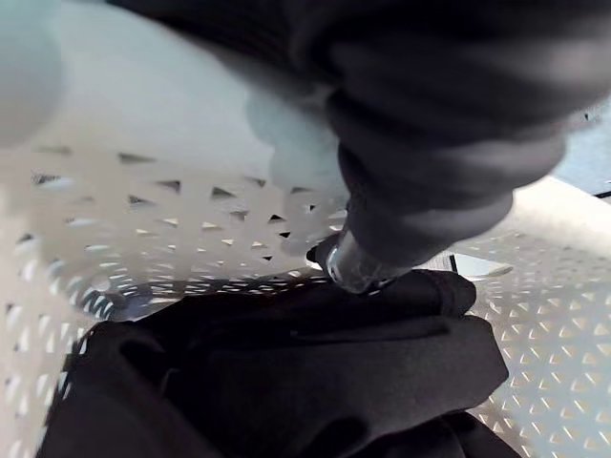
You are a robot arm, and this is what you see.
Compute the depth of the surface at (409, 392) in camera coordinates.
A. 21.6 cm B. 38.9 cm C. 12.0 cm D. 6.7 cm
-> C
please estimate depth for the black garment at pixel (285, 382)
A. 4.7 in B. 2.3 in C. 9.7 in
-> A
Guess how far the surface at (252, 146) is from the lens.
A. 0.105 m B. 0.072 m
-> B
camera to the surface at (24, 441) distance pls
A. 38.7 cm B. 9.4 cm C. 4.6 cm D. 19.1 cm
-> B
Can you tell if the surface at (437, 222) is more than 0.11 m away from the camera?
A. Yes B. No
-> B
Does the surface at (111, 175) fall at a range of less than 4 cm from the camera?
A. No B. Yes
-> A
